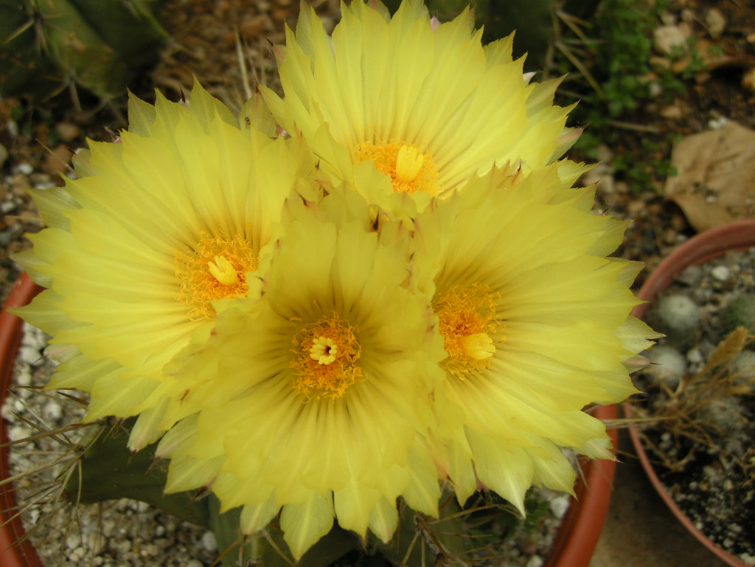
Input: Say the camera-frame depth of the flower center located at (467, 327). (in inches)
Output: 9.2 inches
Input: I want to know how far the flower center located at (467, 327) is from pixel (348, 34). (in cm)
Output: 7.1 centimeters
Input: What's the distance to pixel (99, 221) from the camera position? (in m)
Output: 0.217 meters
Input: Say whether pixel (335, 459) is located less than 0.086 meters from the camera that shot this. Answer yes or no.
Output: no
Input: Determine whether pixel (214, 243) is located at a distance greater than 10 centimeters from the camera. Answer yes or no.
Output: yes
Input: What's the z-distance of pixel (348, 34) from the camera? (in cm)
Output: 22.6 centimeters
